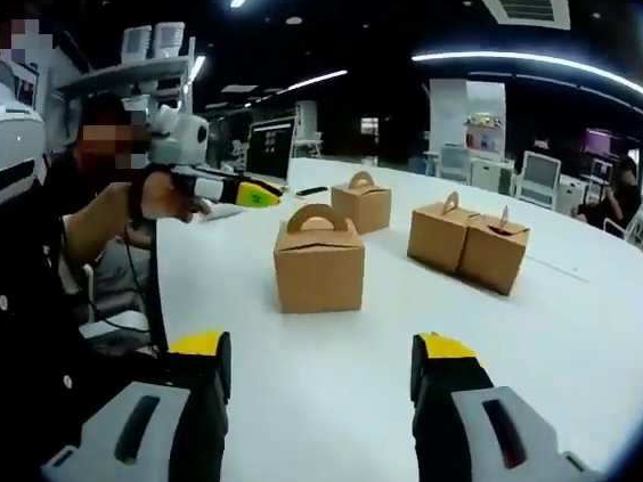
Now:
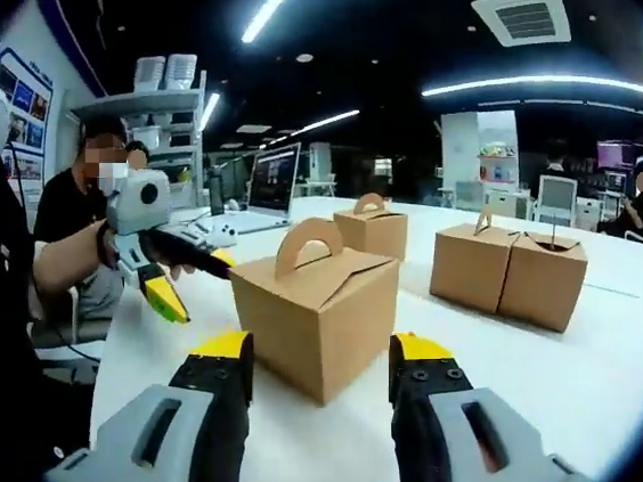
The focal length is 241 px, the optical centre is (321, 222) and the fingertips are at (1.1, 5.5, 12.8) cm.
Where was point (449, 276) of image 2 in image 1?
[421, 244]
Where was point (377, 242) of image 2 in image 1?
[368, 212]
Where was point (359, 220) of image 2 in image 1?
[353, 195]
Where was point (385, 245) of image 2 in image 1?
[374, 215]
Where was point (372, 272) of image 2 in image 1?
[362, 243]
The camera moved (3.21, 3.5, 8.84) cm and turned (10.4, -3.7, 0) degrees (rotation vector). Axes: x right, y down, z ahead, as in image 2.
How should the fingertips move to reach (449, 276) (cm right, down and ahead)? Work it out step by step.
Match in image 1: (421, 244)
Lens distortion: too large to triangulate
Depth ~ 25.7 cm
Right of the camera ~ 15.5 cm
Down from the camera ~ 6.5 cm
Offset = (right, down, depth) - fingertips = (15.5, 6.5, 25.7) - (1.1, 5.5, 12.8) = (14.4, 1.0, 12.9) cm
Between the fingers? no
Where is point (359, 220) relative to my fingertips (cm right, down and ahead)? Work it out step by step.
Match in image 1: (353, 195)
Lens distortion: small
Without the rotation = (353, 195) rotated by (-10.4, 3.7, 0) degrees = (369, 239)
Shift in y = 239 - 220 = 19 px
Pixels from centre = 239 - 222 = 17 px
Depth = (focal length * move down - pixels from centre * move ahead) / shift = (241 * 3.5 - 17 * 8.84) / 19 = (843.5 - 150.28) / 19 = 693.22 / 19 = 36.5 cm
Right of the camera = (x - centre x) * depth / focal length = (359 - 321) * 36.5 / 241 = 5.8 cm
Down from the camera = (y - centre y) * depth / focal length = (220 - 222) * 36.5 / 241 = -0.3 cm
Offset = (right, down, depth) - fingertips = (5.8, -0.3, 36.5) - (1.1, 5.5, 12.8) = (4.7, -5.8, 23.7) cm
Between the fingers? no
